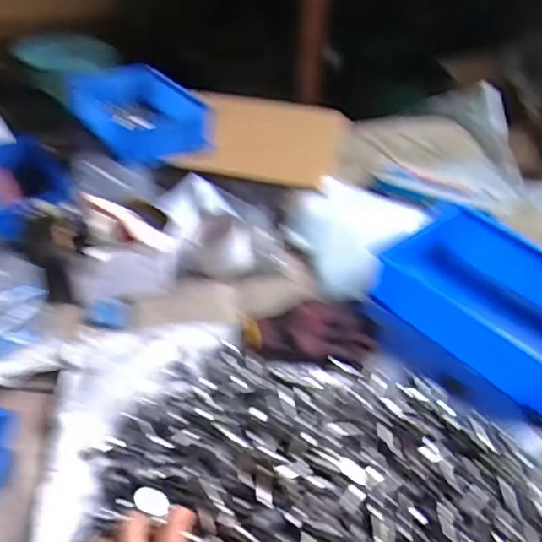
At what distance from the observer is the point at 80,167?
905mm

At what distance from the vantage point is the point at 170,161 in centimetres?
94.3

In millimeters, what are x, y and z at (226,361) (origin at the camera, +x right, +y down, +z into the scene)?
(-55, 113, 699)

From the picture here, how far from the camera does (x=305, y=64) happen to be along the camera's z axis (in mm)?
1353

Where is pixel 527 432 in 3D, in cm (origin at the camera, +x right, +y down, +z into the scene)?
(29.5, 18.6, 64.4)

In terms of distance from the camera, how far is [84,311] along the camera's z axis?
753 mm

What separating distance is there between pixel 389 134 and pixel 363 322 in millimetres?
717

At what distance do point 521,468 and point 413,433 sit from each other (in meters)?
0.111

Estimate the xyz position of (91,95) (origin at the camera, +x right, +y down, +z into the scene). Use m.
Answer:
(-0.335, -0.327, 1.044)

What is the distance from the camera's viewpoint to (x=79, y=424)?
0.608m

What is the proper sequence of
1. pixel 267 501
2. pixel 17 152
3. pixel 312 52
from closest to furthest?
pixel 267 501, pixel 17 152, pixel 312 52

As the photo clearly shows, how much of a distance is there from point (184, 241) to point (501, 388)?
47.5 cm

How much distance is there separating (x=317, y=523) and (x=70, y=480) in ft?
0.833

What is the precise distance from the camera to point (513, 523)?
20.54 inches

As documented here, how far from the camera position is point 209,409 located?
597 mm

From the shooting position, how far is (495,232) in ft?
2.765

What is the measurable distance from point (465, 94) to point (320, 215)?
2.250ft

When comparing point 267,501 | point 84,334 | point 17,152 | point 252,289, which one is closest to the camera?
point 267,501

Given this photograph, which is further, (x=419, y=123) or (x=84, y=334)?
(x=419, y=123)

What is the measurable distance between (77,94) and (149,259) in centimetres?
45.7

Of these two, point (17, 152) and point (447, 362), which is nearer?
point (447, 362)

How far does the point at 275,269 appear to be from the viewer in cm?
83.5

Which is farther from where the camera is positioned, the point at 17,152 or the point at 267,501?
the point at 17,152
